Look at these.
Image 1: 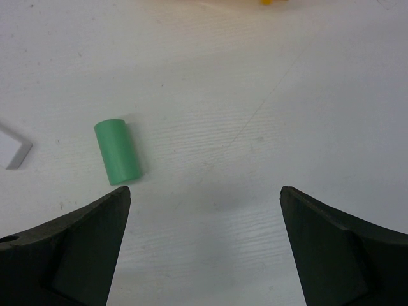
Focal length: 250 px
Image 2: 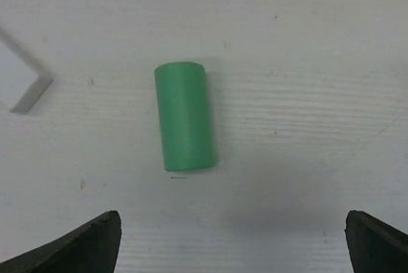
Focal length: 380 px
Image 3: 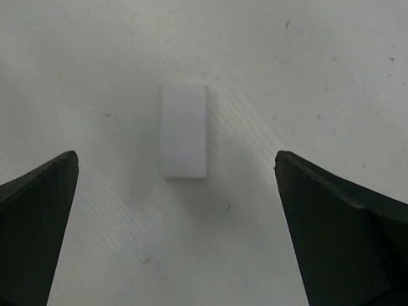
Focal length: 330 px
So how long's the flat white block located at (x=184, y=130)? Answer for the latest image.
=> Somewhere around 6.1 centimetres.
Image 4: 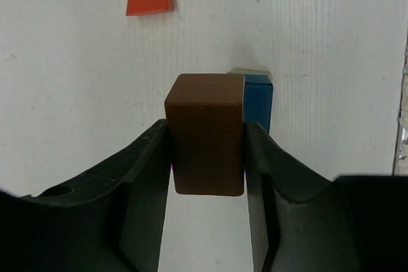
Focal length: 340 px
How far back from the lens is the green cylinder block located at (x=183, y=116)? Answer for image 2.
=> Close to 20.5 centimetres.
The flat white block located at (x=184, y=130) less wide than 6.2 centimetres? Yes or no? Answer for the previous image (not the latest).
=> Yes.
